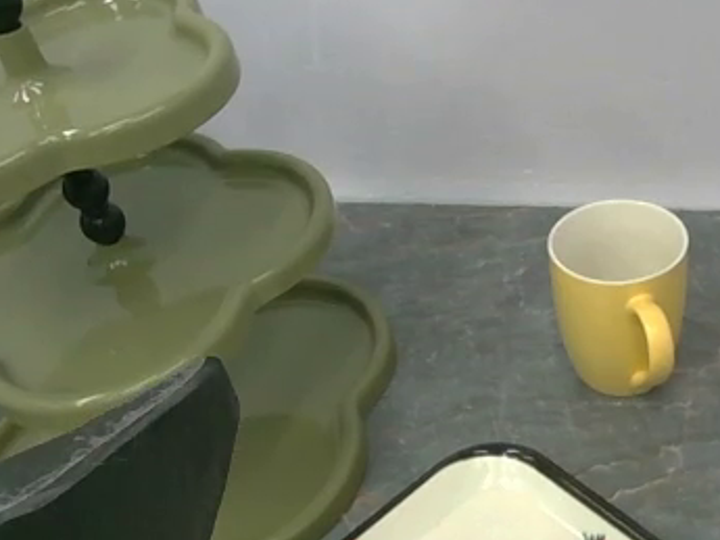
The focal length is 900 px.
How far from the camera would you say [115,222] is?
51.8cm

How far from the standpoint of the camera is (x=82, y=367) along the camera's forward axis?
460 millimetres

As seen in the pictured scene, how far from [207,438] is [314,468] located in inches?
16.32

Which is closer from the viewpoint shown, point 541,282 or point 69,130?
point 69,130

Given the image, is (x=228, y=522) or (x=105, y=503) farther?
(x=228, y=522)

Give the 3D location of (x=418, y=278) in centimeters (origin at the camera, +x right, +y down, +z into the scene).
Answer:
(4.6, 0.7, 67.9)

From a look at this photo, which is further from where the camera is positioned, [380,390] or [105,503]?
[380,390]

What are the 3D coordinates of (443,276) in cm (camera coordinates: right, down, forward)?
(6.4, 0.5, 67.2)

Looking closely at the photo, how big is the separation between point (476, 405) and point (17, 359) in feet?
0.855

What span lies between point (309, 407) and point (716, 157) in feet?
1.195

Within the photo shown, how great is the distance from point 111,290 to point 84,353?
1.93 inches

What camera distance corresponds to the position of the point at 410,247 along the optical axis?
710 mm

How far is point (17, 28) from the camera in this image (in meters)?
0.442

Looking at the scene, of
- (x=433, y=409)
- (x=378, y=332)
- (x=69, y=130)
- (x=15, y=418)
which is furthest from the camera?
(x=378, y=332)

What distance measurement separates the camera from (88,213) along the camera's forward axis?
50.8 centimetres

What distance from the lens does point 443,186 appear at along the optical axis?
0.762m

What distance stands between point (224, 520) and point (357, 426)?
0.092 metres

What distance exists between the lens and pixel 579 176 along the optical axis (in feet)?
2.367

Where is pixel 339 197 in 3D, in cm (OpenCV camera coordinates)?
(-1.5, -6.3, 79.8)

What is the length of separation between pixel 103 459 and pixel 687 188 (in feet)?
2.173

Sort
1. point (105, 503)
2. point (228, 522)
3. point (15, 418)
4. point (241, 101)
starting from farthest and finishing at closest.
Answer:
1. point (241, 101)
2. point (228, 522)
3. point (15, 418)
4. point (105, 503)

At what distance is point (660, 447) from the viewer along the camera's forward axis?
0.507 m

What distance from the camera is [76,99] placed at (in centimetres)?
44.0
